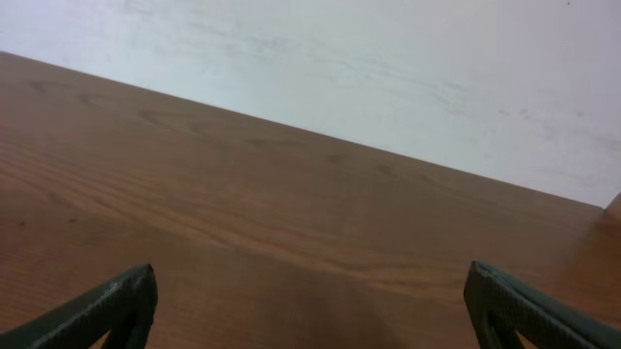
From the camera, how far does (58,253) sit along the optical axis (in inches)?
10.62

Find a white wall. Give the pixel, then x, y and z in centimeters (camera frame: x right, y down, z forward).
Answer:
[388, 68], at (14.2, -18.3, 54.9)

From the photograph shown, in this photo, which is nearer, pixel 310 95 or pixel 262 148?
pixel 262 148

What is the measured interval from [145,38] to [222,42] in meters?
0.148

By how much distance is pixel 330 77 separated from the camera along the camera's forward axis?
567mm

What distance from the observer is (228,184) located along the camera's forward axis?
0.408 m

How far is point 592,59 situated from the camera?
1.672 ft

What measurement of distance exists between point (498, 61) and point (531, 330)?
0.576 metres

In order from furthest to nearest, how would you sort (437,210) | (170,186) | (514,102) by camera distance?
(514,102)
(437,210)
(170,186)

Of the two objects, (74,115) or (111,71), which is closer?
(74,115)

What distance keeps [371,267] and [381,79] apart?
1.156ft

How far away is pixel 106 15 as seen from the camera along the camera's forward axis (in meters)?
0.563

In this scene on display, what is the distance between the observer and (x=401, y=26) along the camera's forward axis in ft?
1.702

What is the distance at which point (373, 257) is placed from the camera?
354 millimetres

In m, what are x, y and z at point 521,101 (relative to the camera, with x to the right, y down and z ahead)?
(0.376, -0.126, 0.549)

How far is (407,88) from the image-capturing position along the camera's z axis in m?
0.561

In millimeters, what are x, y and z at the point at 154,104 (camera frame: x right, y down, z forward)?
(-275, -124, 564)

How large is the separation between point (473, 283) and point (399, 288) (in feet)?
0.824
